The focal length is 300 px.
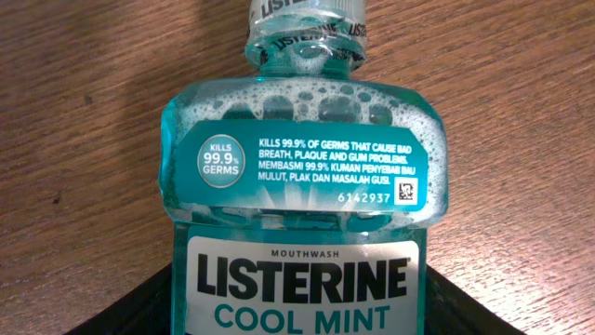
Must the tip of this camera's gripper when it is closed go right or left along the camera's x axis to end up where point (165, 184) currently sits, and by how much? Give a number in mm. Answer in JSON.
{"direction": "left", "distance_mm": 29}

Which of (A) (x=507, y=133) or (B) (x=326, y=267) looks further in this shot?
(A) (x=507, y=133)

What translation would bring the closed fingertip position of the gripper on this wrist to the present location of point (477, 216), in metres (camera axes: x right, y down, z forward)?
(0.067, -0.017, 0.015)

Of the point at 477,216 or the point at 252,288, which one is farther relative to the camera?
the point at 477,216

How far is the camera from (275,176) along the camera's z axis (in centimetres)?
6.3

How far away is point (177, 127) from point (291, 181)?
2.9cm

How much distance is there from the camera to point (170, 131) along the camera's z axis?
68 millimetres

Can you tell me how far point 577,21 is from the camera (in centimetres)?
11.3

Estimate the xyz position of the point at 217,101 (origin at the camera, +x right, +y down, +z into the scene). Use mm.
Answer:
(-17, -14, 66)

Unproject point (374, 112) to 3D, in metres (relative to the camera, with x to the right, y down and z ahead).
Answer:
(0.017, -0.012, 0.066)

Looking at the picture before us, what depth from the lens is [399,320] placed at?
0.068 m

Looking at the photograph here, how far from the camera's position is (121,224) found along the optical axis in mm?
105

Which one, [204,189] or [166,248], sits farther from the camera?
[166,248]

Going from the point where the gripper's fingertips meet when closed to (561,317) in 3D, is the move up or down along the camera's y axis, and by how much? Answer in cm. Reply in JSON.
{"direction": "down", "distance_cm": 2.1}

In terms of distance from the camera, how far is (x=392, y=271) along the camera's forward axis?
6.7 centimetres

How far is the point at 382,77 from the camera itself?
0.110 meters

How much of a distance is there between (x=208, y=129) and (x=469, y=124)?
0.095 metres

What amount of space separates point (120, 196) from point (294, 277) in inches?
2.95

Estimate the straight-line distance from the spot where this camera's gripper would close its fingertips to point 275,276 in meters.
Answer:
0.034

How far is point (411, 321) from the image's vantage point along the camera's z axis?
0.069 m

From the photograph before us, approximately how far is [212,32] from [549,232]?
0.143 m

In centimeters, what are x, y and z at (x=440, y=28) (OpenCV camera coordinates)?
(5.4, -5.1, 11.1)

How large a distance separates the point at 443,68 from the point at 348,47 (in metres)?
0.053

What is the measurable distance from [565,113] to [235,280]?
13.1 centimetres

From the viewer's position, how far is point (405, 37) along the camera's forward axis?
0.110 meters
